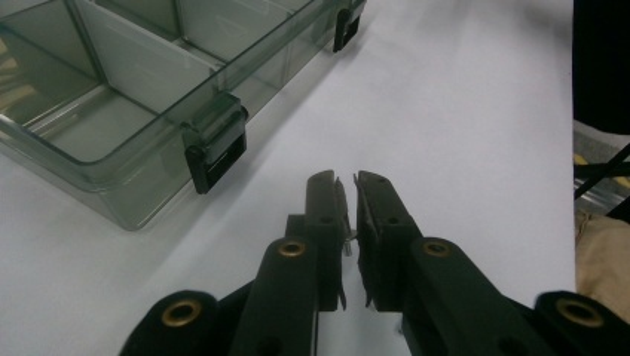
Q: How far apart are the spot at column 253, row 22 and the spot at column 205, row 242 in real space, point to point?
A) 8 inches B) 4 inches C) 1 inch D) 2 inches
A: B)
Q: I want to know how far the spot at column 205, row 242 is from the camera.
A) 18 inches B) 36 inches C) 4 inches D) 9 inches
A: C)
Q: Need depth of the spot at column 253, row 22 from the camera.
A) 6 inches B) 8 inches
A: A)
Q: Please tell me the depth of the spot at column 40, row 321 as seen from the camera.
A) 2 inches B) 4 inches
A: B)
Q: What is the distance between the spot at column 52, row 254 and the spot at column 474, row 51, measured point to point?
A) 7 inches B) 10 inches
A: B)
